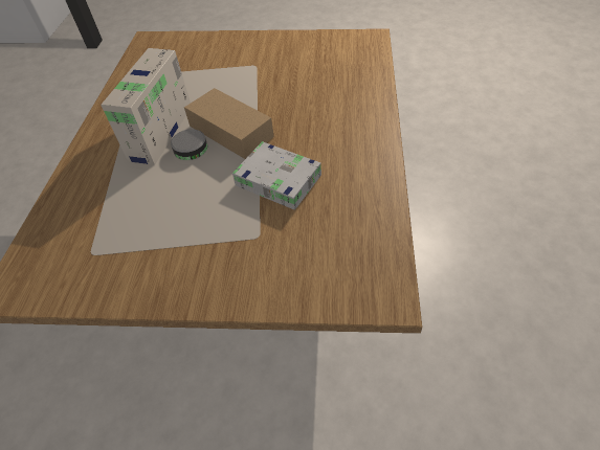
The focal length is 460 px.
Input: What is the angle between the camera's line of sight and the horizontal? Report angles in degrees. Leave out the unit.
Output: 52
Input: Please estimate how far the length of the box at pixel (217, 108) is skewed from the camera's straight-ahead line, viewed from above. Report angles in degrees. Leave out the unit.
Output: 44
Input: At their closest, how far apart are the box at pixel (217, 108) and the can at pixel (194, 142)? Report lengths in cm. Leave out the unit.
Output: 1.6
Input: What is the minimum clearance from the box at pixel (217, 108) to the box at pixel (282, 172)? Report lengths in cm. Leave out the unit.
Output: 2.3
